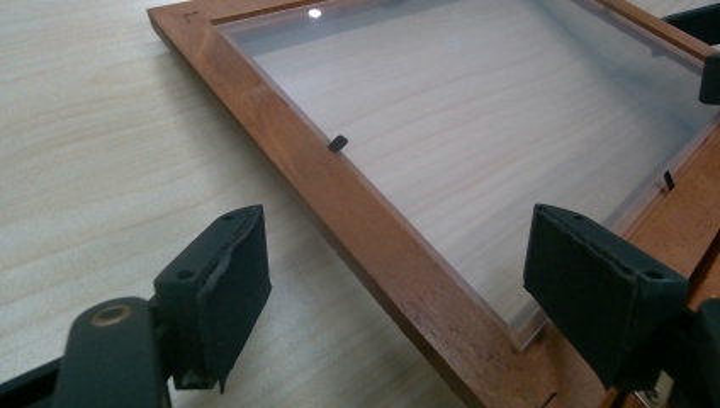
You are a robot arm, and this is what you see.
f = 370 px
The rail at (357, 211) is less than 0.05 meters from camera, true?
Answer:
no
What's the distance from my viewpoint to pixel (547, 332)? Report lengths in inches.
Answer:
About 3.5 inches from the camera.
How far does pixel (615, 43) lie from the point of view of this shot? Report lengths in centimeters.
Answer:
Estimated at 27.5 centimeters.
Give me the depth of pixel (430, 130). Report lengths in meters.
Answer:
The camera is 0.179 meters from pixel (430, 130).
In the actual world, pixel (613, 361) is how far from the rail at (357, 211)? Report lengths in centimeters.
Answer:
Estimated: 6.2 centimeters.
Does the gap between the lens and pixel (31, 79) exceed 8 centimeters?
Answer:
yes
